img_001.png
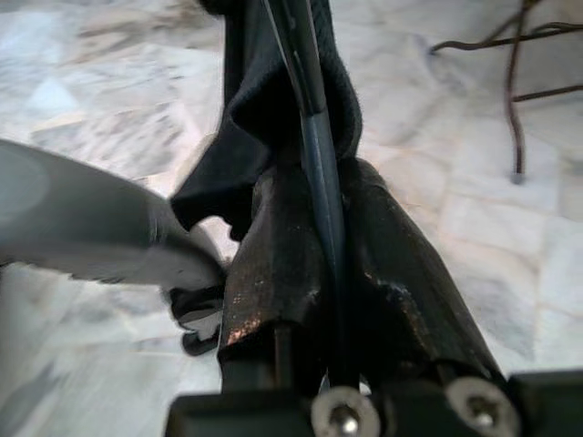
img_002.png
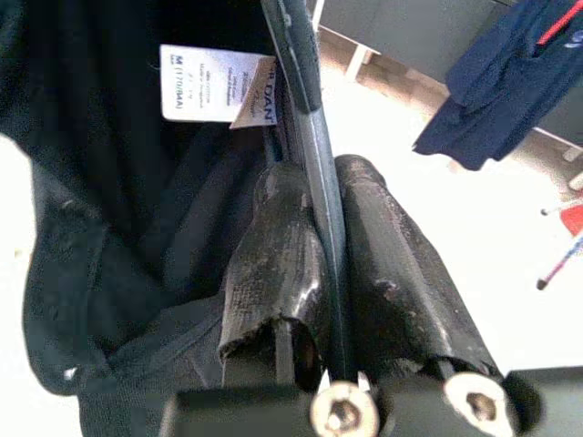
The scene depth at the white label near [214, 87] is 0.11 m.
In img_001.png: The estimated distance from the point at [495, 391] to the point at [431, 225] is 0.81 m.
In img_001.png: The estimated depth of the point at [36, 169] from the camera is 0.24 m.
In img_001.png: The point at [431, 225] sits 0.82 m from the camera.
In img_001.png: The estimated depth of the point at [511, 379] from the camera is 0.07 m.
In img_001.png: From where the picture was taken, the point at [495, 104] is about 0.96 m away.
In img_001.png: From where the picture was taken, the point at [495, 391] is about 0.06 m away.
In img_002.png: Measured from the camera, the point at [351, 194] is 0.07 m away.
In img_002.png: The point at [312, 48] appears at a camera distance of 0.06 m.
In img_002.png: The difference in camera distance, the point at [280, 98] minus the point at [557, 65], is -0.76 m.
